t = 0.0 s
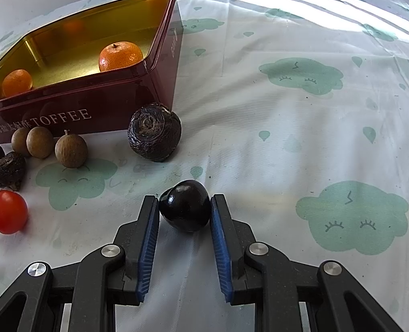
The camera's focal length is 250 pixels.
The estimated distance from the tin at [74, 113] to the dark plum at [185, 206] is 0.117 meters.
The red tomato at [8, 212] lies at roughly 0.122 meters from the camera.
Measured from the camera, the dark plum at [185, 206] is 0.110 meters away.
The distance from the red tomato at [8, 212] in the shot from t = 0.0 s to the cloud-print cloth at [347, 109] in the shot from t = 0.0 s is 0.247 meters.
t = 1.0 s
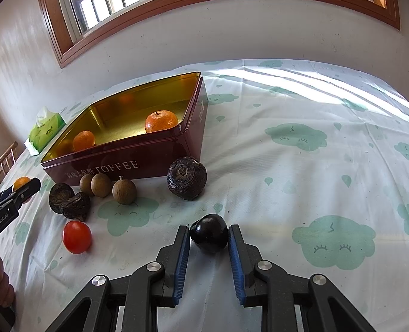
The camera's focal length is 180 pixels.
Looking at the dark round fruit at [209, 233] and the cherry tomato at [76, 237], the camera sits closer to the dark round fruit.
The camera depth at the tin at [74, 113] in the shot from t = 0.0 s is 0.162 meters.
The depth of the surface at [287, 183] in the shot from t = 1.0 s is 0.145 meters.
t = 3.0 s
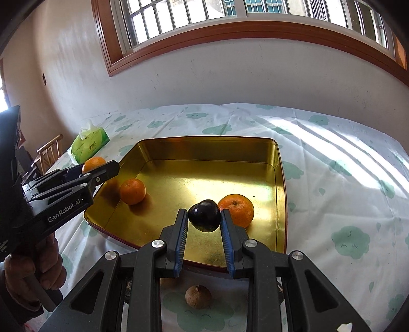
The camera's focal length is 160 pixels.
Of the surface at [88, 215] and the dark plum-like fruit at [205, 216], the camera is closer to the dark plum-like fruit at [205, 216].
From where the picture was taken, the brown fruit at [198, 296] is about 0.106 meters away.
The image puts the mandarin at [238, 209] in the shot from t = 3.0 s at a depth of 0.155 meters.
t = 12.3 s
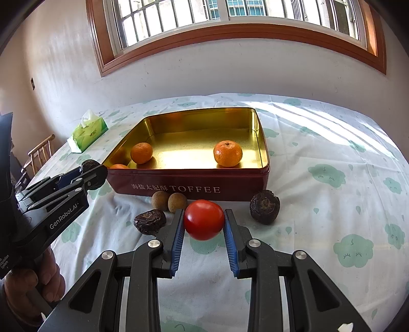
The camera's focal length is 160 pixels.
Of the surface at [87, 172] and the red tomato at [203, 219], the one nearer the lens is the red tomato at [203, 219].
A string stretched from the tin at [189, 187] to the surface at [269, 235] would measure 0.105 meters.
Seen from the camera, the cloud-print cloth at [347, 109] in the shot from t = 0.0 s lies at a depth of 0.158 meters.
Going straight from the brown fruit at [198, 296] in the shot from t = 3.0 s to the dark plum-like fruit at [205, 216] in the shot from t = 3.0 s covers 0.077 meters.
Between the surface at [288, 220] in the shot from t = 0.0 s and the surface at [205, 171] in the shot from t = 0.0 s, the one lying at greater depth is the surface at [205, 171] in the shot from t = 0.0 s.
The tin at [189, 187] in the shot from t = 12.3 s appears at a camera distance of 0.182 meters.
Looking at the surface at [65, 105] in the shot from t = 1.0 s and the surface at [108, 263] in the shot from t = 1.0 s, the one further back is the surface at [65, 105] in the shot from t = 1.0 s.
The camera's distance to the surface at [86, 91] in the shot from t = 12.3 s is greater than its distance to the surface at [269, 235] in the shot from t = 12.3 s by 0.669 meters.
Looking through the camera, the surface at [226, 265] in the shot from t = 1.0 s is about 0.107 meters away.
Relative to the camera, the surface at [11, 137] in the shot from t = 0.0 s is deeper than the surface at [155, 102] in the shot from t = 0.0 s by 0.027 meters.
